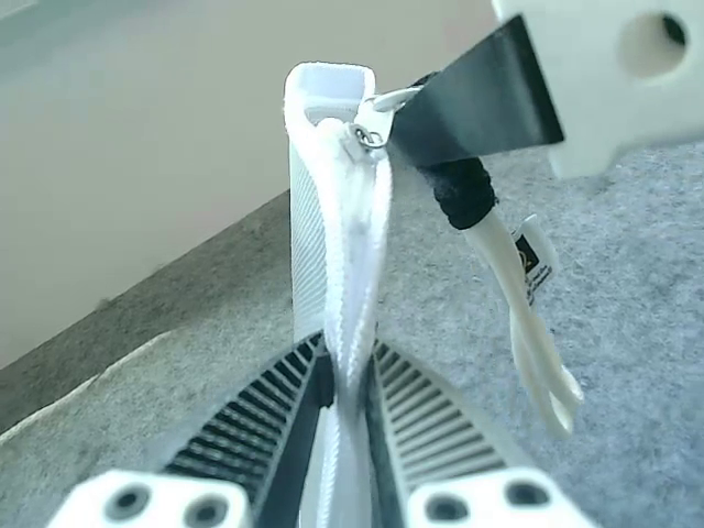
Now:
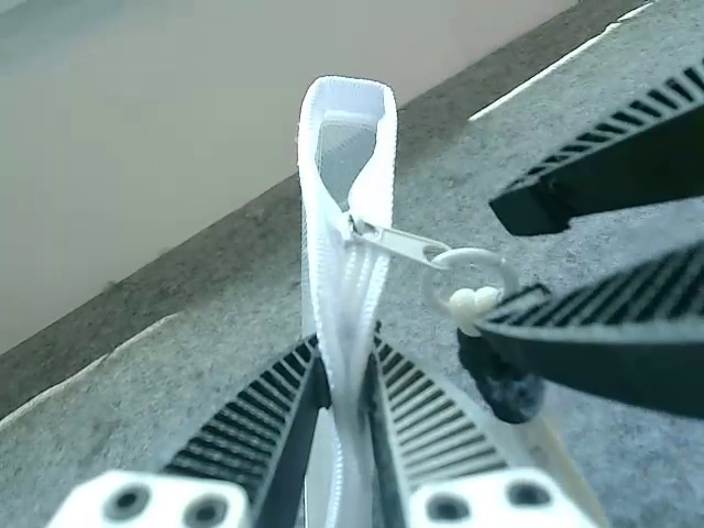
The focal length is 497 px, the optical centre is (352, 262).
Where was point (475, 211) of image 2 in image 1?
hidden
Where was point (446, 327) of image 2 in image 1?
[447, 344]
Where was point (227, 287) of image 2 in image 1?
[222, 304]
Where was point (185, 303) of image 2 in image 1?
[178, 320]
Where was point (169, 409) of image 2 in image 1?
[159, 433]
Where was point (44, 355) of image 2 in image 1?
[34, 376]
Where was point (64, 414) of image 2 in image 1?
[51, 438]
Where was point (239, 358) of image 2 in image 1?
[232, 378]
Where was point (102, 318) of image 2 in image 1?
[94, 337]
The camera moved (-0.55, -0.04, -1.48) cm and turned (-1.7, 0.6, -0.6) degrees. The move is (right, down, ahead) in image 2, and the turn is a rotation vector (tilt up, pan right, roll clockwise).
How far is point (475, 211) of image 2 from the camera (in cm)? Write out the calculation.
Same point in image 1: hidden, so can't triangulate
Depth ~ 40.2 cm
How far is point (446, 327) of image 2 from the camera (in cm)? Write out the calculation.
Same point in image 1: (447, 344)
Lens distortion: small
With the camera's turn undone = (447, 344) rotated by (1.7, -0.6, 0.6) degrees = (440, 330)
Shift in x = 440 - 446 = -6 px, too small to triangulate
Depth ~ 33.2 cm
